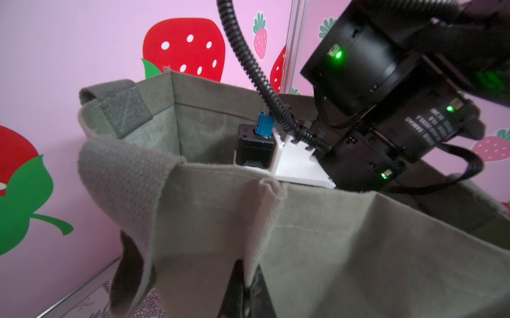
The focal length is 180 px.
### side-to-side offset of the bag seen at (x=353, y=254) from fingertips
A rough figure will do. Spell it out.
six centimetres right

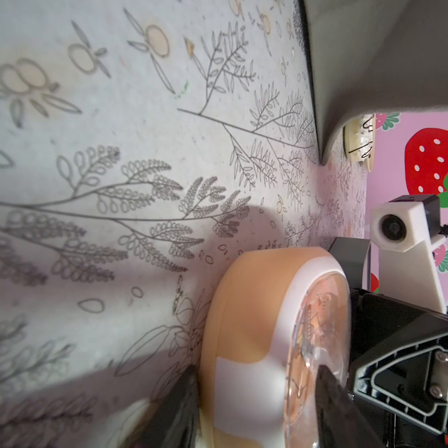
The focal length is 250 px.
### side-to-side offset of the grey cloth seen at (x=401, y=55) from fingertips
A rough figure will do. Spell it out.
ten centimetres right

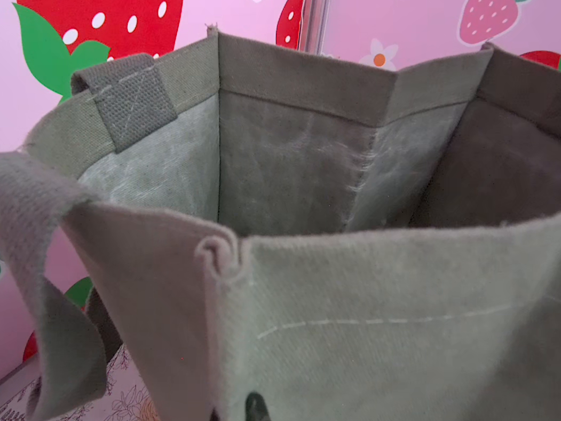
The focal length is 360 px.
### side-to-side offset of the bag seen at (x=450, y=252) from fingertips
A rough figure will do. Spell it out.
five centimetres right

